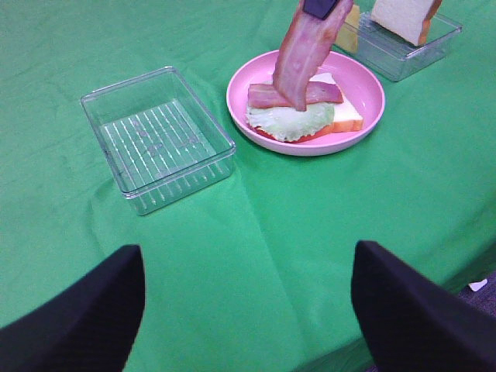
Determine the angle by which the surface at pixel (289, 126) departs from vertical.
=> about 83°
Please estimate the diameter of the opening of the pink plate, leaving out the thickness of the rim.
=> about 200 mm
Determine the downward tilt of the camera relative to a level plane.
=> about 52°
